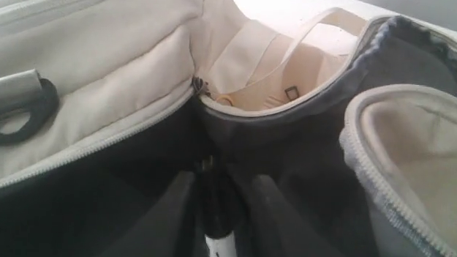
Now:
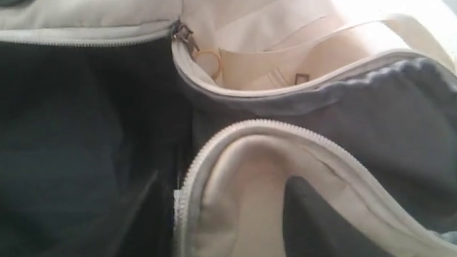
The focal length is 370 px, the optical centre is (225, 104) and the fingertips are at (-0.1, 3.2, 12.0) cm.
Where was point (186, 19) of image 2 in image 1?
[197, 74]
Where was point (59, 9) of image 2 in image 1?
[90, 112]
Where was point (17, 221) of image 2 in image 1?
out of view
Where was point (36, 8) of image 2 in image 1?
[63, 124]
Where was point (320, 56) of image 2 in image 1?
[293, 70]
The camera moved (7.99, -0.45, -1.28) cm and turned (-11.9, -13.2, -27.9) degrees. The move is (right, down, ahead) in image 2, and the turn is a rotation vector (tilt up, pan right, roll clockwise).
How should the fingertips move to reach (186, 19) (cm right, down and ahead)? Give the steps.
Same point in image 1: (197, 74)
Lens distortion: small
Corrected for the turn = (197, 74) rotated by (11.9, 13.2, 27.9) degrees = (318, 7)
Disparity in x = 318 - 186 = 132 px
Pixels from centre = 318 - 225 = 93 px
Depth = (focal length * move right - pixels from centre * move ahead) / disparity = (370 * 7.99 - 93 * (-1.28)) / 132 = (2956.3 - (-119.04)) / 132 = 3075.34 / 132 = 23.3 cm
Right of the camera = (x - centre x) * depth / focal length = (186 - 225) * 23.3 / 370 = -2.5 cm
Down from the camera = (y - centre y) * depth / focal length = (19 - 104) * 23.3 / 370 = -5.4 cm
Offset = (right, down, depth) - fingertips = (-2.5, -5.4, 23.3) - (-0.1, 3.2, 12.0) = (-2.4, -8.6, 11.3) cm
If I closed now, would that point be between the fingertips? no
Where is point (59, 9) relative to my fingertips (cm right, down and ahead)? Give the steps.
Same point in image 1: (90, 112)
Lens distortion: small
Corrected for the turn = (90, 112) rotated by (11.9, 13.2, 27.9) degrees = (205, -5)
Disparity in x = 205 - 59 = 146 px
Pixels from centre = 205 - 225 = -20 px
Depth = (focal length * move right - pixels from centre * move ahead) / disparity = (370 * 7.99 - (-20) * (-1.28)) / 146 = (2956.3 - 25.6) / 146 = 2930.7 / 146 = 20.1 cm
Right of the camera = (x - centre x) * depth / focal length = (59 - 225) * 20.1 / 370 = -9.0 cm
Down from the camera = (y - centre y) * depth / focal length = (9 - 104) * 20.1 / 370 = -5.2 cm
Offset = (right, down, depth) - fingertips = (-9.0, -5.2, 20.1) - (-0.1, 3.2, 12.0) = (-8.9, -8.4, 8.1) cm
If I closed now, would that point be between the fingertips? no
